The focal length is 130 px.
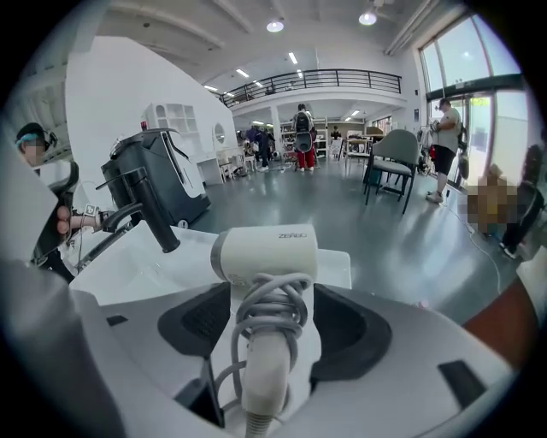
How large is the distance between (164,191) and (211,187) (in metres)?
1.668

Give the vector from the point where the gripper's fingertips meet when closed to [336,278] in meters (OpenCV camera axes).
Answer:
(0.088, 0.020, 0.040)

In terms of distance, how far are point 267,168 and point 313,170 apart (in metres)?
1.295

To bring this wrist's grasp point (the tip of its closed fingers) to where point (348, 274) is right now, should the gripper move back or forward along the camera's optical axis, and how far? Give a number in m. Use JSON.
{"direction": "forward", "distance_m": 0.042}

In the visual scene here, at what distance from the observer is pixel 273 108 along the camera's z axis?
4.030 meters

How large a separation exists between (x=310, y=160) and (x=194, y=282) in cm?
302.1

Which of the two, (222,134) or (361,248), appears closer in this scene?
(361,248)

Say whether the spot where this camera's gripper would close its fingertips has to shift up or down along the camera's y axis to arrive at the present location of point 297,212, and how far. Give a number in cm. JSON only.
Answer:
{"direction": "up", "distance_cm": 13.8}

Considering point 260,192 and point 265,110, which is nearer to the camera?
point 260,192

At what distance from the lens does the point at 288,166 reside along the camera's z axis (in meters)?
3.442

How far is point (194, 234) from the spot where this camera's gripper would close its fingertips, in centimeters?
22.7

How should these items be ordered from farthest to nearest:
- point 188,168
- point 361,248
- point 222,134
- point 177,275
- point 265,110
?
point 265,110
point 222,134
point 188,168
point 361,248
point 177,275

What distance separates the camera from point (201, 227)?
3.904 ft

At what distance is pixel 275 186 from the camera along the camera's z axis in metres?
2.025

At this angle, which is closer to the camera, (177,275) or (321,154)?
(177,275)

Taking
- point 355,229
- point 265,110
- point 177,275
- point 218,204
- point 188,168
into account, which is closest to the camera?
point 177,275

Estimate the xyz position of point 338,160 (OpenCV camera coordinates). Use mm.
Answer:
(2220, -2031, 3790)

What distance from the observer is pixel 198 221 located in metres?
1.325

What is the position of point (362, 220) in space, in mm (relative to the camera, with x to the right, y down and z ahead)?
(799, -9, 1003)

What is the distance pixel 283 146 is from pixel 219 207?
14.968ft

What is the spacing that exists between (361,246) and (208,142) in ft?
11.341

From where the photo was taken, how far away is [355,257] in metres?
0.702

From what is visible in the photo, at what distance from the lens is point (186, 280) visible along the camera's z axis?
0.562ft

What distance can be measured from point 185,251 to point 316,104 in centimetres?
635.7

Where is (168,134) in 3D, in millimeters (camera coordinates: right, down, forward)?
(-984, -823, 890)

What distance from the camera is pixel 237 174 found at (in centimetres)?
322.4

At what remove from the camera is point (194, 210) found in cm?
128.1
